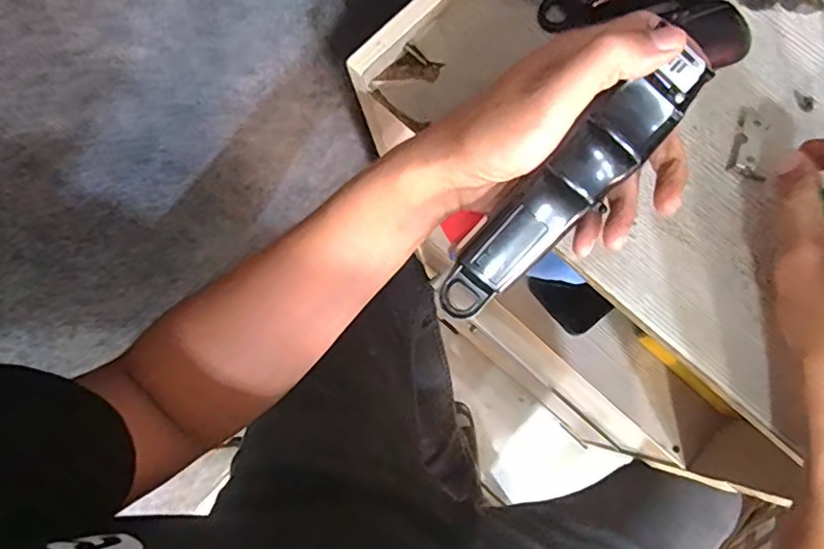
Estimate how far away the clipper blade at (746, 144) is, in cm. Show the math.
Opposite edges: (756, 110), (739, 175)
Real size ≈ 4.0 cm
Size in pixels = √((756 − 739)² + (175 − 110)²) = 67 px
Focal length ≈ 580 px
Depth = focal length × real size / size in pixels = 580 × 4.0 / 67 = 34.6 cm
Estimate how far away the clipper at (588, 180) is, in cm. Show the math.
Opposite edges: (442, 310), (701, 52)
Real size ≈ 18.9 cm
Size in pixels = √((701 − 442)² + (310 − 52)²) = 366 px
Depth = focal length × real size / size in pixels = 580 × 18.9 / 366 = 30.0 cm
